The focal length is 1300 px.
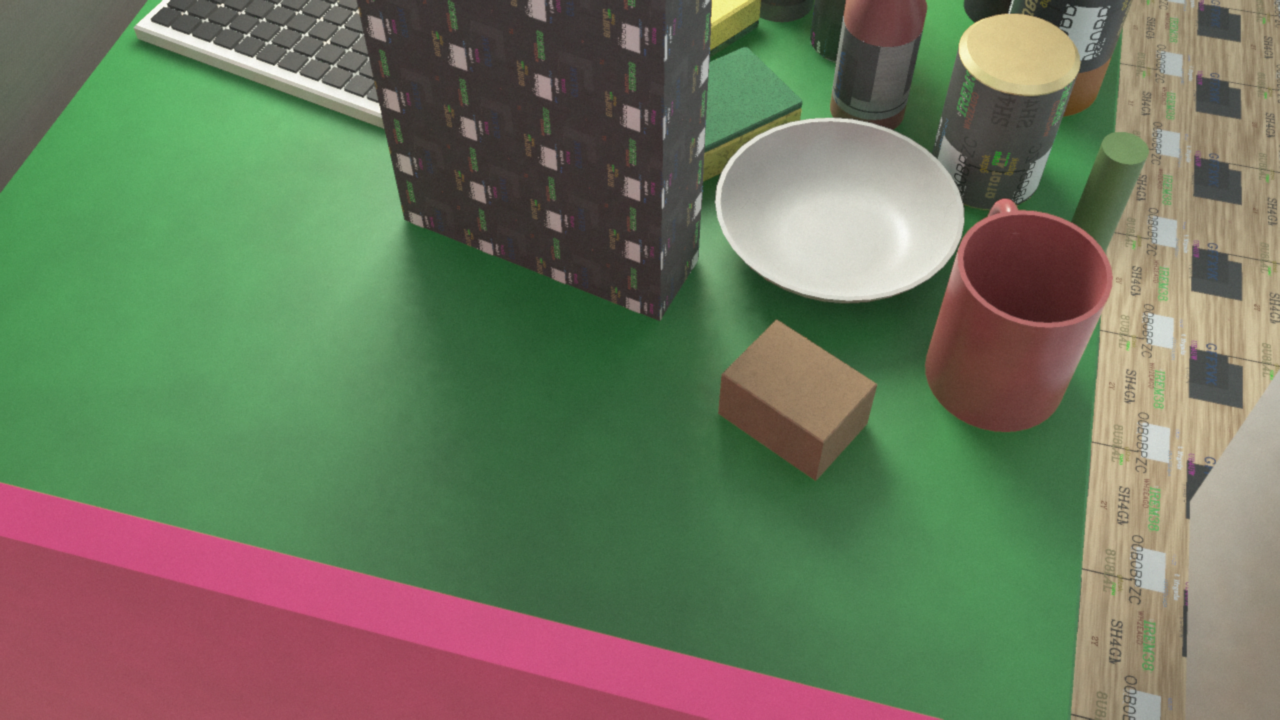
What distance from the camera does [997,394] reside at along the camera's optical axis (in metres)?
0.74

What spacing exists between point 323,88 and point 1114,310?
1.16 m

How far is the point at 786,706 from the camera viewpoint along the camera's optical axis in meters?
0.44

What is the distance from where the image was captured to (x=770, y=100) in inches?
34.82

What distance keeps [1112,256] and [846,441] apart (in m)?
1.15

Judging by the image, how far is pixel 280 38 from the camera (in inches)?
37.33

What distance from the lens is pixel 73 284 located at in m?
0.83

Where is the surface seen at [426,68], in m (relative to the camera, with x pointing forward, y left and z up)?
(0.735, 0.121, 0.165)

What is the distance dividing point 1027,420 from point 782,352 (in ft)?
0.49

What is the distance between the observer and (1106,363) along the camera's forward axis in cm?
165.0

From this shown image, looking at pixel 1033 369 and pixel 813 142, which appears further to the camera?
pixel 813 142

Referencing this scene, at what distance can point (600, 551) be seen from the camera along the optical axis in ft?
2.36

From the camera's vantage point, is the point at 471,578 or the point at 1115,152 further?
the point at 1115,152

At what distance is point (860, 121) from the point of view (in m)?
0.87

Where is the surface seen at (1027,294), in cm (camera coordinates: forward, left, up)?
(78.2, -23.3, 3.9)

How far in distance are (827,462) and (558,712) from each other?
0.32m
